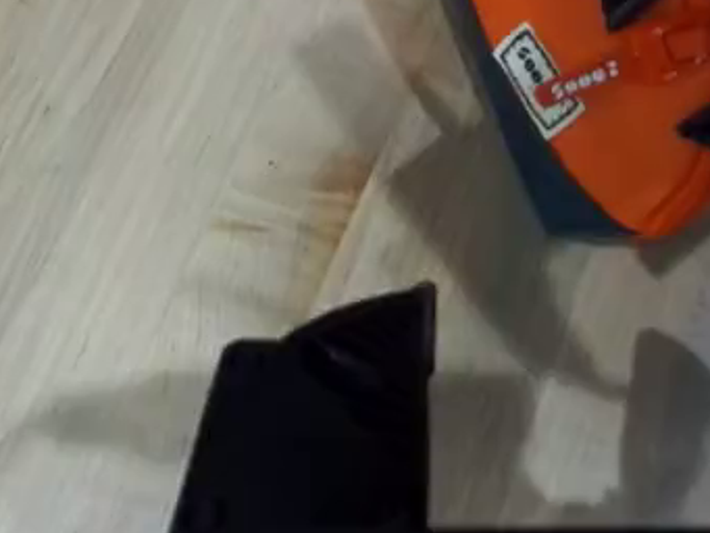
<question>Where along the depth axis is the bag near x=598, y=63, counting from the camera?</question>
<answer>The camera is 24.1 cm from the bag near x=598, y=63.</answer>
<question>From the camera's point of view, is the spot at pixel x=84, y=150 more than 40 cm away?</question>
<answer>No</answer>
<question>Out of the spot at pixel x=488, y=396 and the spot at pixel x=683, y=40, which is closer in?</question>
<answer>The spot at pixel x=683, y=40.</answer>
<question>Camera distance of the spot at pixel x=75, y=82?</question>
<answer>It's about 30.1 cm away.</answer>
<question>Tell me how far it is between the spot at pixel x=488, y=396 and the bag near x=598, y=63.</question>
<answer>My estimate is 12.3 cm.</answer>
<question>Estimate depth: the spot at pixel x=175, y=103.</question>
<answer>The spot at pixel x=175, y=103 sits about 30.0 cm away.</answer>
